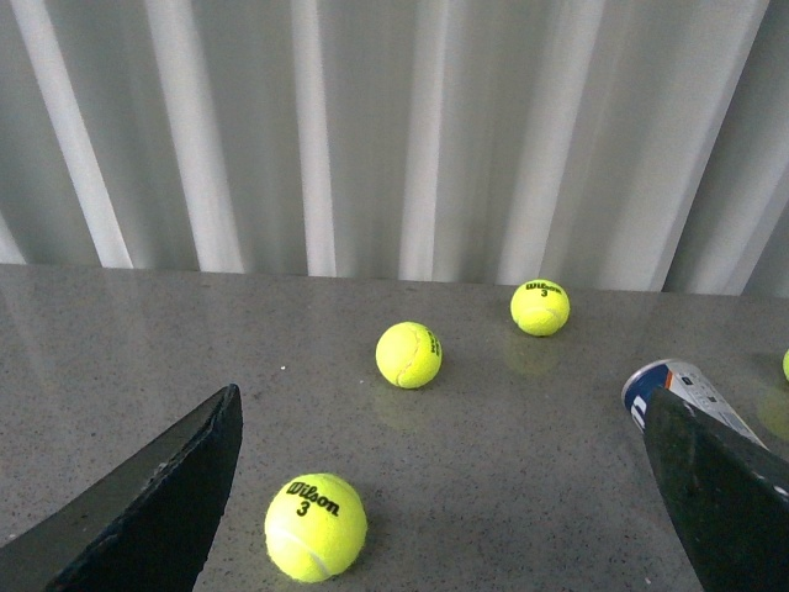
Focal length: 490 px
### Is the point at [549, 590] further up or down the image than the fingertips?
down

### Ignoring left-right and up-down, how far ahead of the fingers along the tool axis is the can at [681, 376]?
0.253 m

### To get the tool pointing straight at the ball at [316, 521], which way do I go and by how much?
left: 0.058 m / down: 0.206 m

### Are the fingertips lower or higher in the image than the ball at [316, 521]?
higher

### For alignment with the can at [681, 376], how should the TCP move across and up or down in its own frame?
right: 0.237 m / down: 0.194 m

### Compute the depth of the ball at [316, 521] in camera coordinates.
0.311 m

